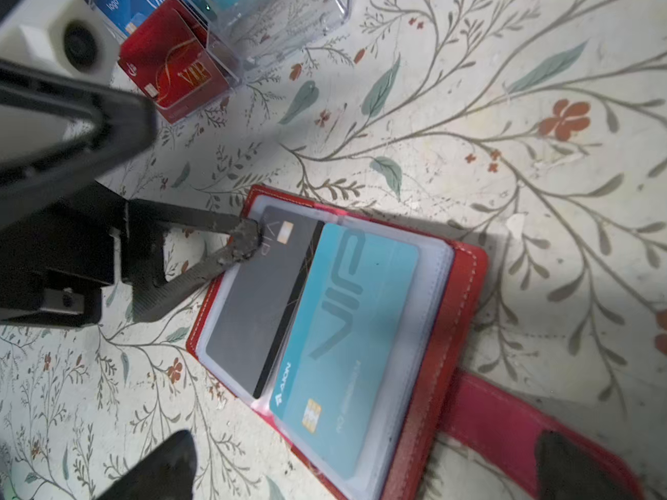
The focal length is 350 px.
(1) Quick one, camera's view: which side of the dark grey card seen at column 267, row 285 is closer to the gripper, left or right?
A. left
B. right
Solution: B
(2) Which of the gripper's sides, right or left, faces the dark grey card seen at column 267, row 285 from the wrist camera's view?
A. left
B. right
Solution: A
